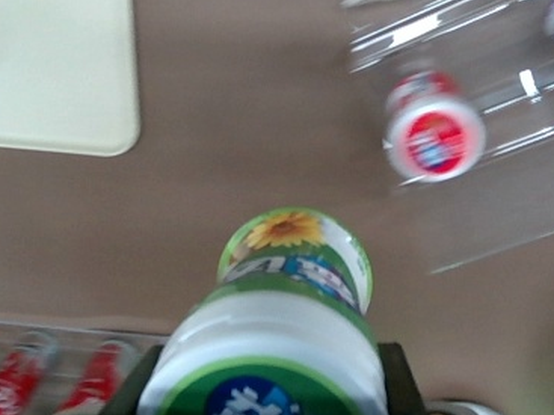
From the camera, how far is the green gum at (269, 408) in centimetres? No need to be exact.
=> 12
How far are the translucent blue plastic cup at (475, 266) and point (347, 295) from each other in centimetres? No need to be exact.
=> Not in the image.
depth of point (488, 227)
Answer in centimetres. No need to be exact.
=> 57
